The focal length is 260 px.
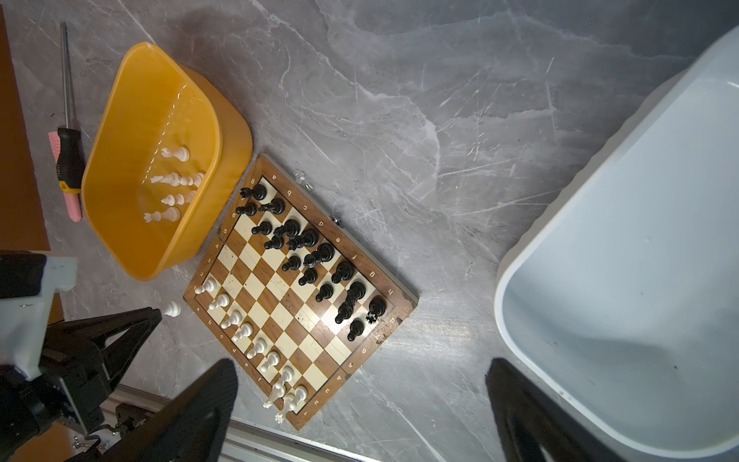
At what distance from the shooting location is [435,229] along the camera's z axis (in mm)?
265

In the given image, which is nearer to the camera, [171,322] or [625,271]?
[625,271]

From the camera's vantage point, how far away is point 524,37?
220 millimetres

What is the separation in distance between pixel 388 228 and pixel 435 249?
53 mm

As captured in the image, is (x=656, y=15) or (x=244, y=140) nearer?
(x=656, y=15)

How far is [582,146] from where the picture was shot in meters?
0.22

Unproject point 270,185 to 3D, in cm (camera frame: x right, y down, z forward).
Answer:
(-10.7, -4.2, 30.4)

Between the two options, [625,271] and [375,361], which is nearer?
[625,271]

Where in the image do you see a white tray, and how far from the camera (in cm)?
(619, 280), 22.0 cm

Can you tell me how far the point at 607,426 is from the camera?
0.595 ft

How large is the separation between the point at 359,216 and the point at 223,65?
24.6 cm

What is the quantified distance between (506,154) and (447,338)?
0.18m

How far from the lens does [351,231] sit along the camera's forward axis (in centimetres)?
29.5

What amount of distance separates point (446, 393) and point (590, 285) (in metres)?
0.17

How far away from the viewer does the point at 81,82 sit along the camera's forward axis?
16.26 inches

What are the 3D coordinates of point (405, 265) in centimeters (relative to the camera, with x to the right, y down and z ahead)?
(4.8, 4.3, 28.0)

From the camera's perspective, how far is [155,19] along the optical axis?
34.7 centimetres

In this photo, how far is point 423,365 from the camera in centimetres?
28.8
